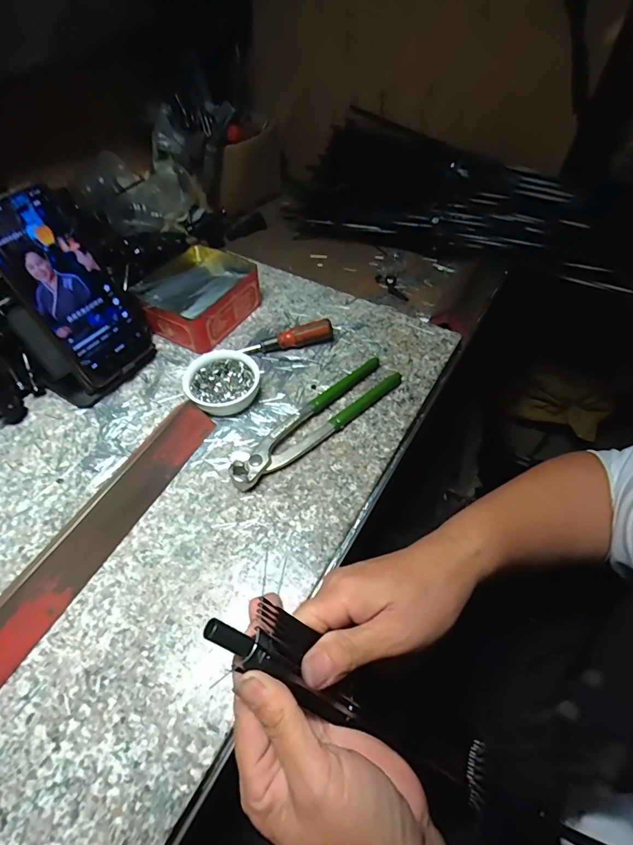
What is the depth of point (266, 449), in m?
0.388
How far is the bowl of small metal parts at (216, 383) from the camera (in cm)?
41.4
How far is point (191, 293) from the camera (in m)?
0.467
